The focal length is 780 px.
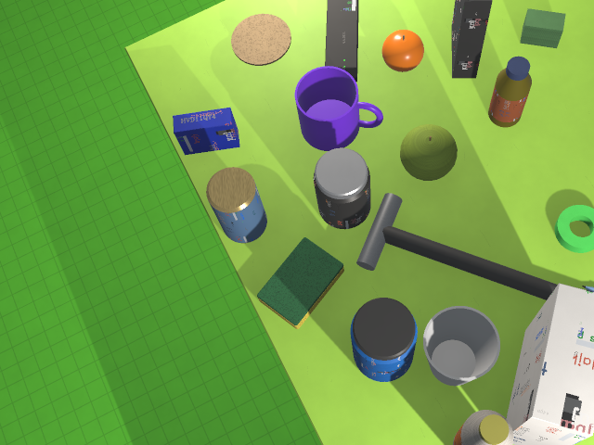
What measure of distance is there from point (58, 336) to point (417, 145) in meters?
1.082

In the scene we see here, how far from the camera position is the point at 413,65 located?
3.849 feet

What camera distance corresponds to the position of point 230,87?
122.7 centimetres

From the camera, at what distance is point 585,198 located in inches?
43.38

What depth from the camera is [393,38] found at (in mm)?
1165

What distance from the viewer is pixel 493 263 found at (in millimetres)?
1055

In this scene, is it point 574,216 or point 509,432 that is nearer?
point 509,432

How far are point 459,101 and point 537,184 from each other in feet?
0.568

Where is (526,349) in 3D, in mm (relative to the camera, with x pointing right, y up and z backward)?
(286, -158, -976)

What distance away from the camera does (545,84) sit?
1175mm

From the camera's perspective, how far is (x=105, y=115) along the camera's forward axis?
2015 mm

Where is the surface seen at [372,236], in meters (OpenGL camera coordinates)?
(0.105, -0.020, -1.084)

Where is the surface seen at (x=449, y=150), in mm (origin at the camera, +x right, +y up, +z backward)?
(210, 99, -1080)

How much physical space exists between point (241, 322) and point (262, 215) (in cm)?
73.0

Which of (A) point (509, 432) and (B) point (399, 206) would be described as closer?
(A) point (509, 432)

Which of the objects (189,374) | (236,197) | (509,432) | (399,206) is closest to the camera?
(509,432)

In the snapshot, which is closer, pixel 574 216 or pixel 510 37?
pixel 574 216

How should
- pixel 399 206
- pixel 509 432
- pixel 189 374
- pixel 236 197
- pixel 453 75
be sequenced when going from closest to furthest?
pixel 509 432 < pixel 236 197 < pixel 399 206 < pixel 453 75 < pixel 189 374

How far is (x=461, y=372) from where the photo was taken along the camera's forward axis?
1.025 meters

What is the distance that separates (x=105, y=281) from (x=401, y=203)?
3.152 ft

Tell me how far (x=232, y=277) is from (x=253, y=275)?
71.8 centimetres

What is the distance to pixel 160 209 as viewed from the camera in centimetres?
190.0

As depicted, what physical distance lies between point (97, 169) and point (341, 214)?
3.483 ft
